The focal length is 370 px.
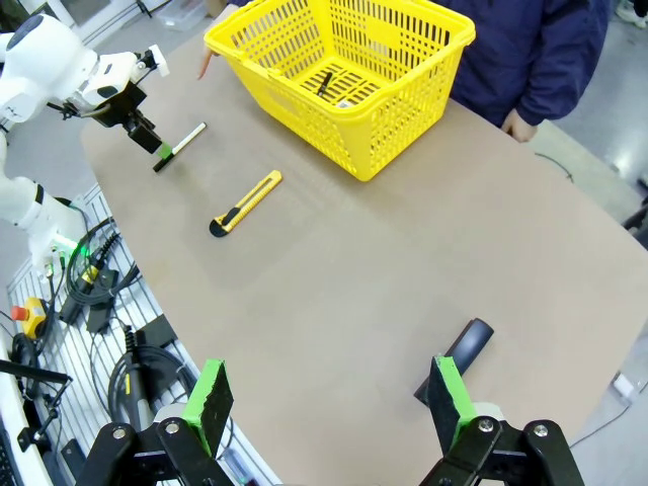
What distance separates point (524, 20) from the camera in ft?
1.594

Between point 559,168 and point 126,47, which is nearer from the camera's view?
point 559,168

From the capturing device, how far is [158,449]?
0.289ft

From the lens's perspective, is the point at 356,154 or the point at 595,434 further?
the point at 595,434

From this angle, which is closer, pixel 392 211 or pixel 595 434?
pixel 392 211

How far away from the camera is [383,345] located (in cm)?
45.0

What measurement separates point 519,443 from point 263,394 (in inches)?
16.34

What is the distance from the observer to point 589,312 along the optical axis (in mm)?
404

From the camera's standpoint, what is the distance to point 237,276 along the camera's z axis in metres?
0.530

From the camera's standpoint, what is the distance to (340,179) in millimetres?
561

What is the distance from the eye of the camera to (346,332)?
467 millimetres

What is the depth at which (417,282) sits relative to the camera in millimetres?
474

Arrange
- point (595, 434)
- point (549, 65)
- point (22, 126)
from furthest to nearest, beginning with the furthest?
point (22, 126)
point (595, 434)
point (549, 65)

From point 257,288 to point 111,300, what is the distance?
1.442 feet

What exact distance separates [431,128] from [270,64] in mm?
311

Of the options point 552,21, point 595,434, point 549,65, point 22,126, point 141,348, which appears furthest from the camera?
point 22,126

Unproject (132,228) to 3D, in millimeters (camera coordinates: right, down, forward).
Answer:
(-353, -44, 613)

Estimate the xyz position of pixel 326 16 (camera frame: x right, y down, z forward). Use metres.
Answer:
(0.003, -0.442, 0.595)

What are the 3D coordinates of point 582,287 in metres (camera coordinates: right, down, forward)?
(0.354, 0.048, 0.420)

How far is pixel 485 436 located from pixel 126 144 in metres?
0.853

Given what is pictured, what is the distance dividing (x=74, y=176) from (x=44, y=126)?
1.170 metres

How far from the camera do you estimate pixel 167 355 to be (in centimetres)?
63.7

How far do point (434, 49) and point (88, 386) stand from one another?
3.065ft
